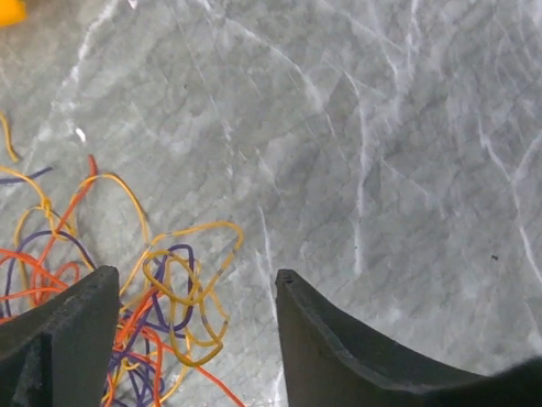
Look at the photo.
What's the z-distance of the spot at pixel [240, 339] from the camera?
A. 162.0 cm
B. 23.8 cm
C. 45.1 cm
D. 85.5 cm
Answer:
B. 23.8 cm
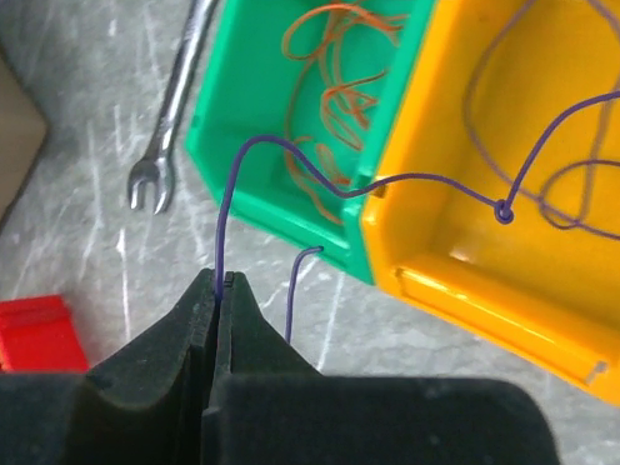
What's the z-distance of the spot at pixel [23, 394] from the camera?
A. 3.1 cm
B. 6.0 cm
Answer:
A. 3.1 cm
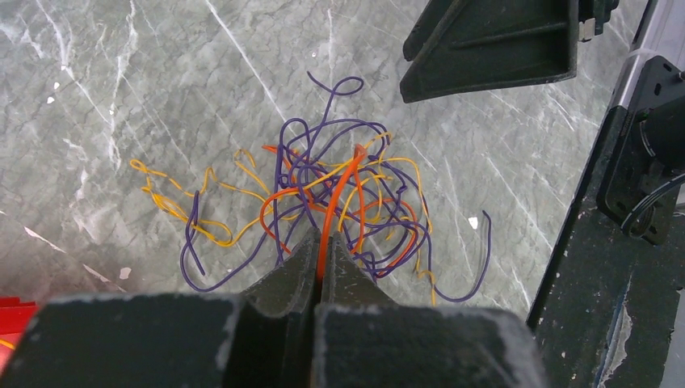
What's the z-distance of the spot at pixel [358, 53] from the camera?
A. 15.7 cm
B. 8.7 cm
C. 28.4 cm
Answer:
C. 28.4 cm
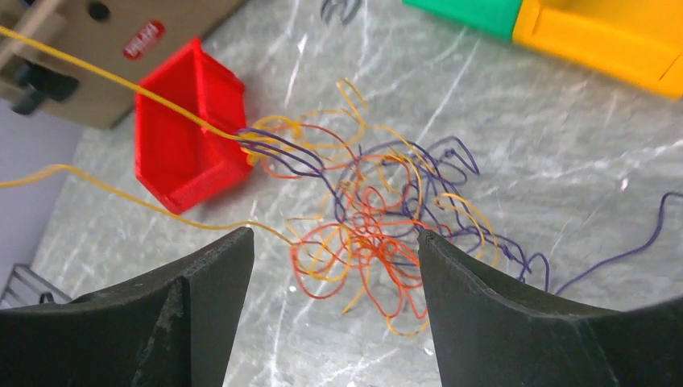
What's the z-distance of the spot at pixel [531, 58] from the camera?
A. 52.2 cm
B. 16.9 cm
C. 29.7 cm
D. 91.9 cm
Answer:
C. 29.7 cm
